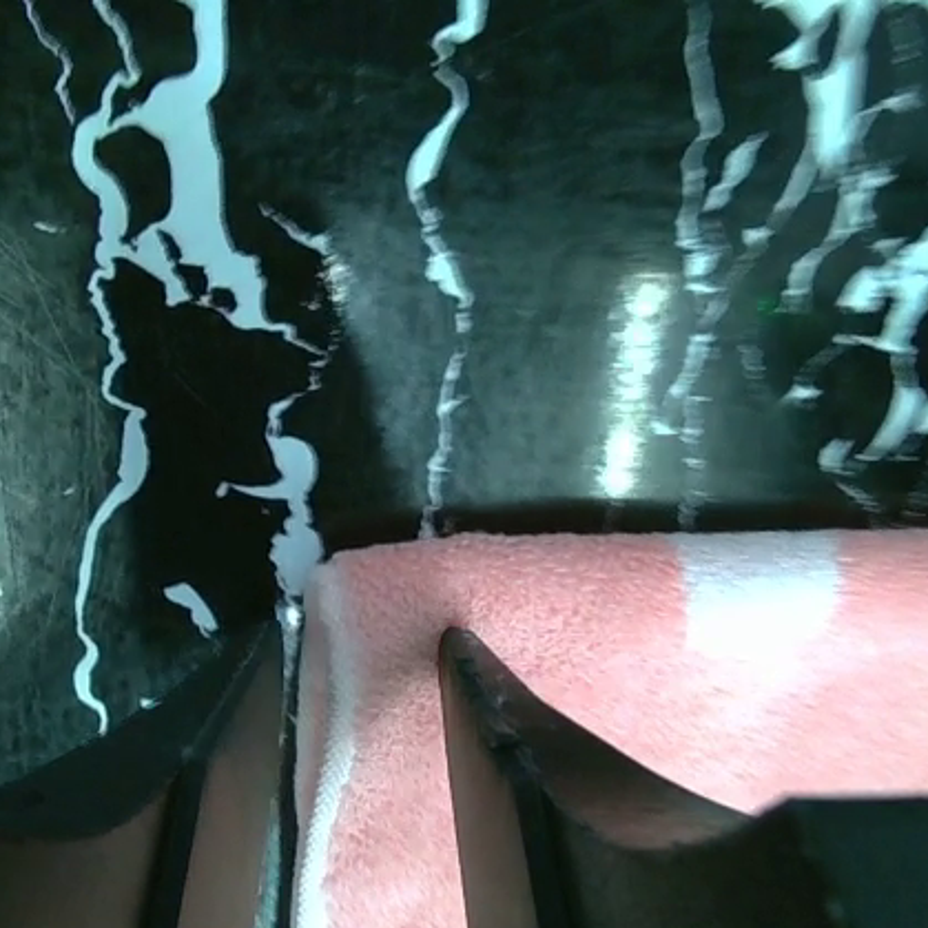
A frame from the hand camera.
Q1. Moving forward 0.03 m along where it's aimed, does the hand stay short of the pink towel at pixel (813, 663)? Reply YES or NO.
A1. NO

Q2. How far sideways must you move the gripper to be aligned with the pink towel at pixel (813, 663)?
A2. 0.092 m to the right

